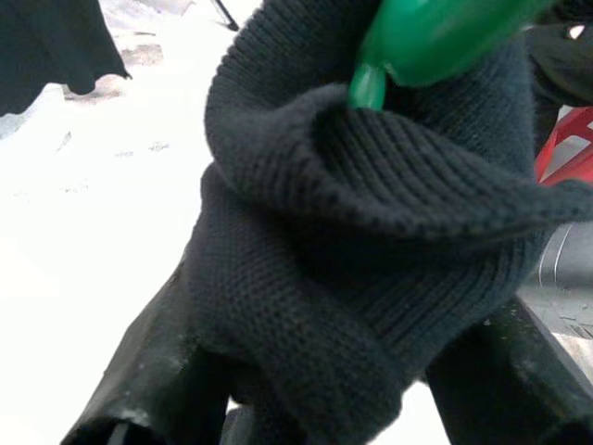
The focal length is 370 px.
**Question:** Need depth of pixel 24,209 from the camera. Measure in centimetres.
**Answer:** Close to 85.3 centimetres.

**Question:** i need the depth for pixel 51,387
Measure in centimetres.
**Answer:** Maybe 70.3 centimetres.

**Question:** depth of pixel 524,149
Measure in centimetres.
**Answer:** Close to 6.3 centimetres.

**Question:** What's the depth to pixel 31,184? Measure in centimetres.
**Answer:** Looks like 88.4 centimetres.

**Question:** Find the depth of pixel 67,231. Measure in centimetres.
**Answer:** Its depth is about 83.6 centimetres.

